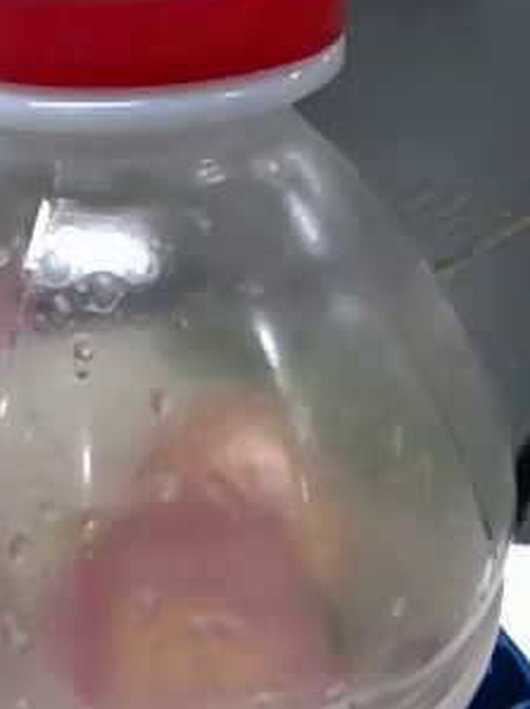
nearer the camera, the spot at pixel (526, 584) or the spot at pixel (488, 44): the spot at pixel (526, 584)
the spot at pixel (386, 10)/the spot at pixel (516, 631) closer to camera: the spot at pixel (516, 631)
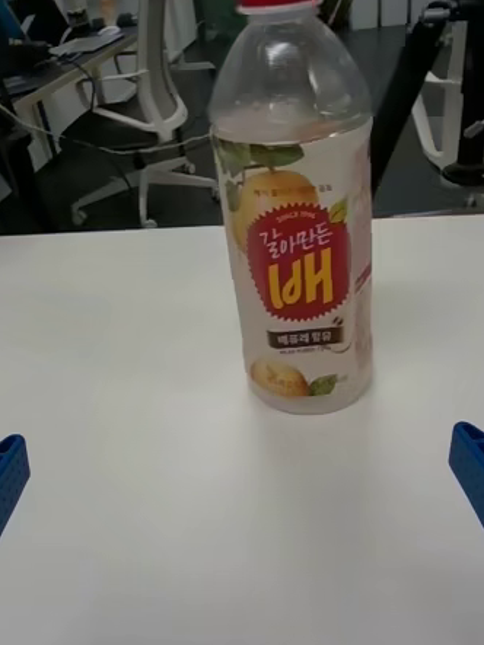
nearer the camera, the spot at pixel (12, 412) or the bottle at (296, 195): the bottle at (296, 195)
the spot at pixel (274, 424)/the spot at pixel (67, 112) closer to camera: the spot at pixel (274, 424)
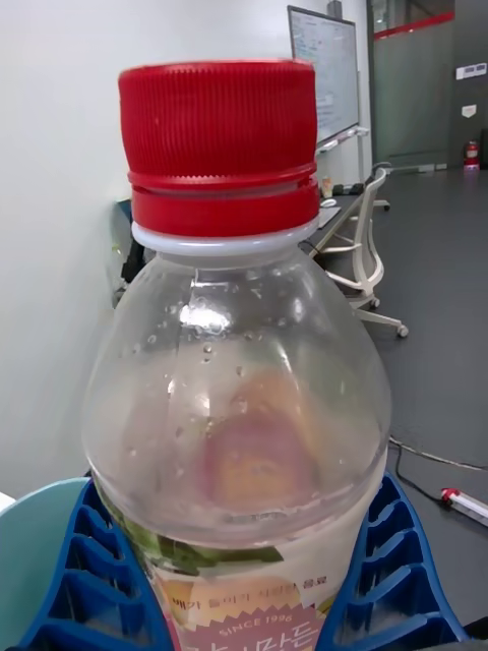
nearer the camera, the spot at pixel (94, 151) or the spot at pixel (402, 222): the spot at pixel (94, 151)
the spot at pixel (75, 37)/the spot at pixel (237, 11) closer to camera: the spot at pixel (75, 37)
